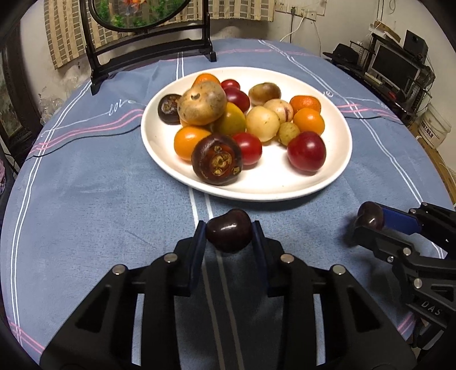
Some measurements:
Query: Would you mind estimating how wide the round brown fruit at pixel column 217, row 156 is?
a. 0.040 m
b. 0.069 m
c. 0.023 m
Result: a. 0.040 m
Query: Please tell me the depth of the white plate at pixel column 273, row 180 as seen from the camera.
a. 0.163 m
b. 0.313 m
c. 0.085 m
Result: a. 0.163 m
